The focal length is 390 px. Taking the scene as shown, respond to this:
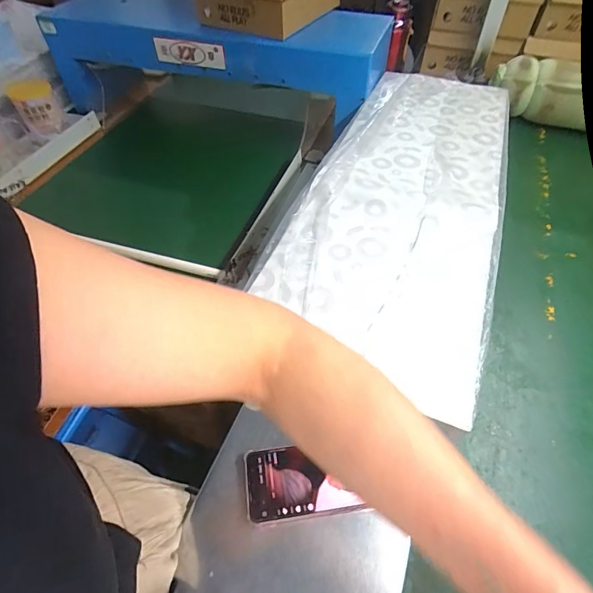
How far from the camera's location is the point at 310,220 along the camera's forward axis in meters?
0.604

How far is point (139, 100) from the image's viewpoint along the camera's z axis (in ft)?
3.880

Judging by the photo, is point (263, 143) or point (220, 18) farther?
point (263, 143)

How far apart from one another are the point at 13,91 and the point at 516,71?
130.7cm

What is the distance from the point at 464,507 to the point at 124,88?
131.5 cm

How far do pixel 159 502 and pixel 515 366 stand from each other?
0.516 metres

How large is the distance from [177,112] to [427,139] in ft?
2.475

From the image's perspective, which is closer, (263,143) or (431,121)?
(431,121)

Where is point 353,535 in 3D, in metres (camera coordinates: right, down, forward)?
(0.062, 0.261, 0.421)

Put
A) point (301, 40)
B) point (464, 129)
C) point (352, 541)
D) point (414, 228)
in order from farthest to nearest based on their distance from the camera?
point (301, 40), point (464, 129), point (414, 228), point (352, 541)

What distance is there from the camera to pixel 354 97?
35.10 inches

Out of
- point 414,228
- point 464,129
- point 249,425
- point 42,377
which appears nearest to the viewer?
point 42,377

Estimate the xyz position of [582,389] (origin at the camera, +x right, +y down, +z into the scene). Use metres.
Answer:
(0.416, 0.135, 0.563)

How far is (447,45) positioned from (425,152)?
0.586m

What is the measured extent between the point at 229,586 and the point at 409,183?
623 millimetres

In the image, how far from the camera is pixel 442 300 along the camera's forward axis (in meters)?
0.509

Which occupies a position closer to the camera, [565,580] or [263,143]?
[565,580]

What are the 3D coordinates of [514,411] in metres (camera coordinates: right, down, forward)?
(0.303, 0.160, 0.537)

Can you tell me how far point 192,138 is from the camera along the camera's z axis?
44.91 inches

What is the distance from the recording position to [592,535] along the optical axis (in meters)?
0.438

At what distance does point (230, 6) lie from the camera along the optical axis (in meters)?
0.866

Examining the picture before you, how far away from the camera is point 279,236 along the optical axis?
583mm

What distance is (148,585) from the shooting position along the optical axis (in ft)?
1.019
